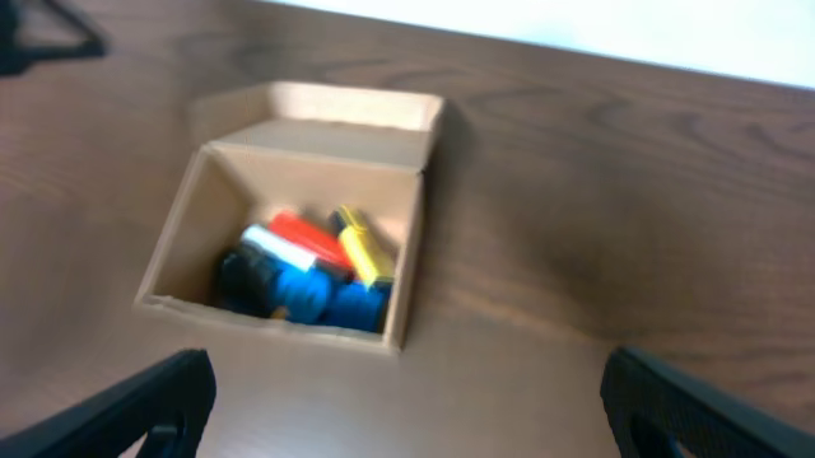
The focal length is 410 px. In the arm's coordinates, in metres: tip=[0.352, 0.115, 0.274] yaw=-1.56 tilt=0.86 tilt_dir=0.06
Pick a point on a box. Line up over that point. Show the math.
Box: pixel (315, 146)
Where the gripper would land: (425, 408)
Offset right in the picture ≈ -0.095 m
Offset up in the picture ≈ 0.217 m
Picture right, in the arm's axes = (cos(yaw), sin(yaw)) = (cos(-1.56), sin(-1.56)) = (0.011, -1.000)
Picture up, in the arm's axes = (-sin(yaw), cos(yaw)) = (1.000, 0.011)
Move = offset right · picture right + offset up · picture up = -0.095 · (0.011, -1.000) + 0.217 · (1.000, 0.011) = (0.216, 0.097) m
Target = tip + move = (0.352, 0.115) + (0.216, 0.097) = (0.568, 0.212) m
Length of the move = √(0.216² + 0.097²) = 0.237 m
Lined up before moving (within 0.02 m)? 0.237 ≥ 0.02, so no
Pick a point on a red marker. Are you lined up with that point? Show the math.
Red marker: pixel (296, 229)
Where the gripper would land: (425, 408)
Offset right in the picture ≈ -0.121 m
Offset up in the picture ≈ 0.158 m
Picture right, in the arm's axes = (cos(yaw), sin(yaw)) = (cos(-1.56), sin(-1.56)) = (0.011, -1.000)
Picture up, in the arm's axes = (-sin(yaw), cos(yaw)) = (1.000, 0.011)
Move = offset right · picture right + offset up · picture up = -0.121 · (0.011, -1.000) + 0.158 · (1.000, 0.011) = (0.157, 0.123) m
Target = tip + move = (0.352, 0.115) + (0.157, 0.123) = (0.509, 0.238) m
Length of the move = √(0.157² + 0.123²) = 0.199 m
Lined up (within 0.02 m)? 0.199 ≥ 0.02, so no
